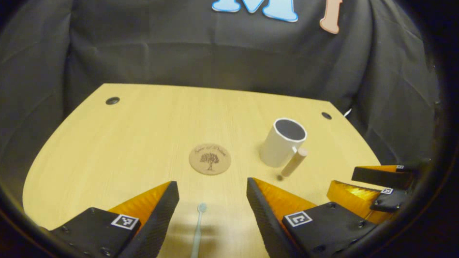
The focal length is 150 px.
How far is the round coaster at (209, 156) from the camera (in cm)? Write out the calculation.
Physical span ≈ 9.5 cm
Edges: (189, 159), (230, 159)
Span in the image = 230 − 189 = 41 px
Depth = focal length × physical span / span in the image = 150 × 9.5 / 41 = 34.8 cm
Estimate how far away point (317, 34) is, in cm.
54.3
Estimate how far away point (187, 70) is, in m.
0.77
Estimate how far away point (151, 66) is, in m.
0.74
